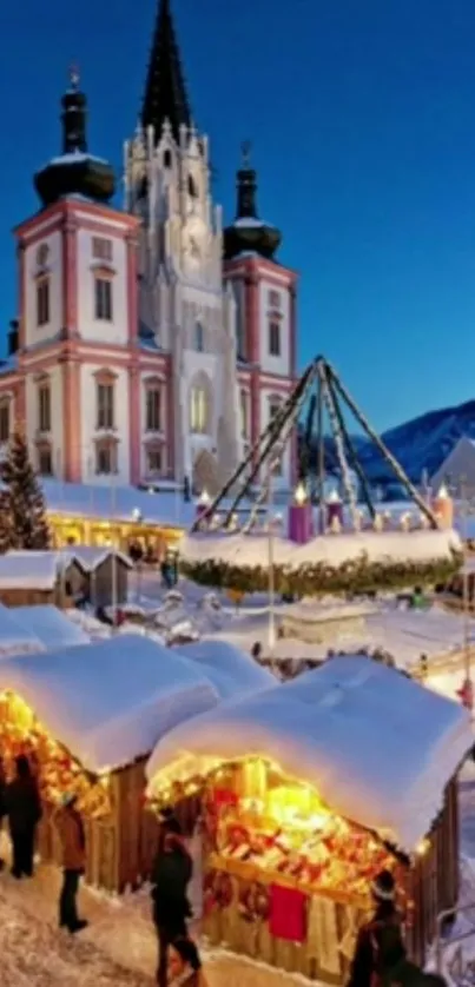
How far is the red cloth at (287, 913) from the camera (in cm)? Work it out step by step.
Edge pixels: (287, 887), (287, 941)
Actual size: about 36.8 cm
Size in the image = 941 - 887 = 54 px
Focal length: about 940 px
Depth = focal length * actual size / size in the image = 940 * 36.8 / 54 = 640.6 cm
